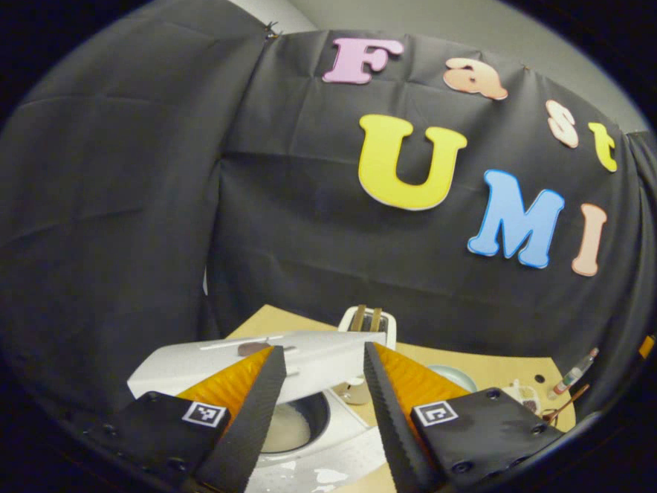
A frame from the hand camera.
Find which of point (224,314) and point (373,152) lies farther from the camera.
A: point (224,314) B: point (373,152)

A

What depth would a depth sensor at the camera report for point (169,222)?
A: 116.2 cm B: 67.0 cm C: 22.3 cm D: 38.6 cm

B

distance from camera to point (279,223)?
A: 81.7 cm B: 43.1 cm

A

What's the distance to point (284,252) from the camera position?
A: 83.8 cm B: 123.8 cm

A

What's the z-distance of point (513,293) from the camera?
A: 65.0 cm B: 113.3 cm

A

